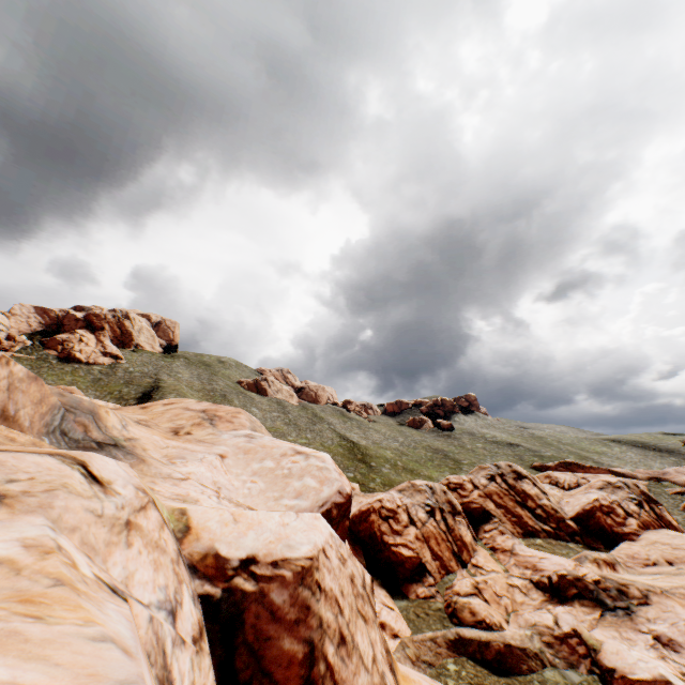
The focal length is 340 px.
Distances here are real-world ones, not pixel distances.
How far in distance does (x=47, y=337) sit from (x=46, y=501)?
95.4 metres

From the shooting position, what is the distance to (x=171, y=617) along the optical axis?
666cm

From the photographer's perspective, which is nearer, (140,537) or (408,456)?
(140,537)

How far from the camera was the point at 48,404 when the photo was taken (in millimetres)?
12383

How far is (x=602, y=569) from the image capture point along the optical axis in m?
32.8

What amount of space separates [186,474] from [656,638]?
34.1 m

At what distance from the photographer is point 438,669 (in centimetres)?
2284

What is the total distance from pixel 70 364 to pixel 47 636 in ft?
293

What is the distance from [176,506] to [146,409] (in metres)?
17.3

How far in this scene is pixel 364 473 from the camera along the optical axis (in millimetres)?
56906

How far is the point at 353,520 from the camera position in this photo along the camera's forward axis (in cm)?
3409

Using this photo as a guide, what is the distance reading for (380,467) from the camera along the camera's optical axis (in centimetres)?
6044

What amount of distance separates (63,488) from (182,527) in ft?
13.0

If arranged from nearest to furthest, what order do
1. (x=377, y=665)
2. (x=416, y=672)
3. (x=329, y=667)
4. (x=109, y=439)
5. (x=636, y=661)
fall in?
(x=329, y=667) < (x=377, y=665) < (x=109, y=439) < (x=416, y=672) < (x=636, y=661)

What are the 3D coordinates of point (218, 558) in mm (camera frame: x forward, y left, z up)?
(9078, 3277, -5716)

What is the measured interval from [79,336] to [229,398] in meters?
37.4

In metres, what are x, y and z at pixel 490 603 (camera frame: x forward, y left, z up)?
(28.64, -12.40, -21.79)

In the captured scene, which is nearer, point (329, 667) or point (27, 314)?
point (329, 667)

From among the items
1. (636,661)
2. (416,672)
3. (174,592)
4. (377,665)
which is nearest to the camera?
(174,592)

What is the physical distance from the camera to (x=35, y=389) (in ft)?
39.4

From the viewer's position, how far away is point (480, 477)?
4788 cm

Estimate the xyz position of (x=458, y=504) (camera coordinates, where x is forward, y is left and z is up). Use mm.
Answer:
(41062, -13923, -19441)

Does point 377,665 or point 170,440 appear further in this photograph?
point 170,440
